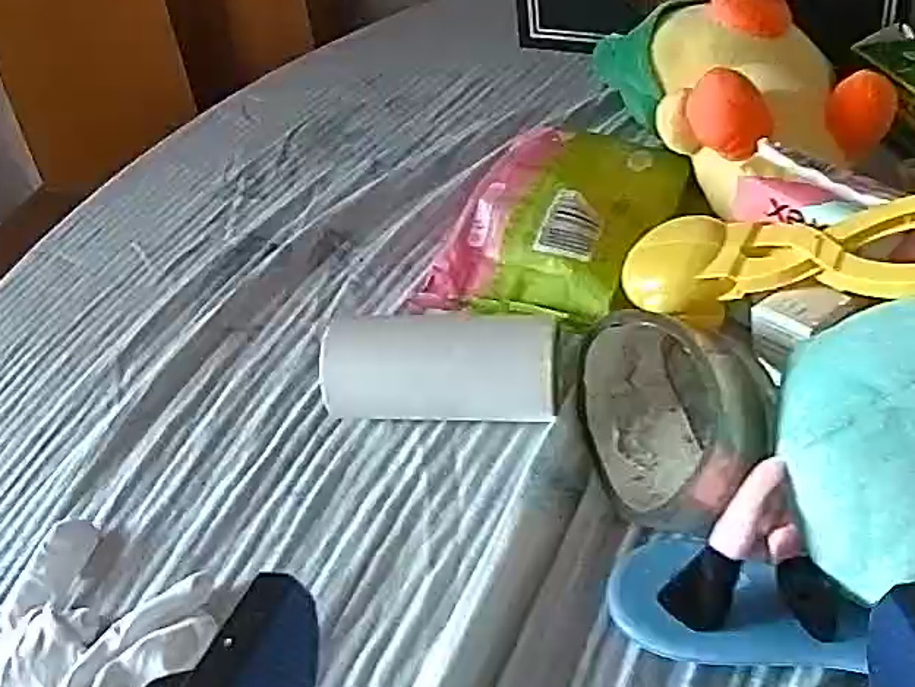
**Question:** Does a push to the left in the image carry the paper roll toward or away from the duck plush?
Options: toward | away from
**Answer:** away from

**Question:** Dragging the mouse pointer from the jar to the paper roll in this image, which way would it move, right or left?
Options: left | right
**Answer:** left

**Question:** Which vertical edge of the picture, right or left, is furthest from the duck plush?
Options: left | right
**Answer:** left

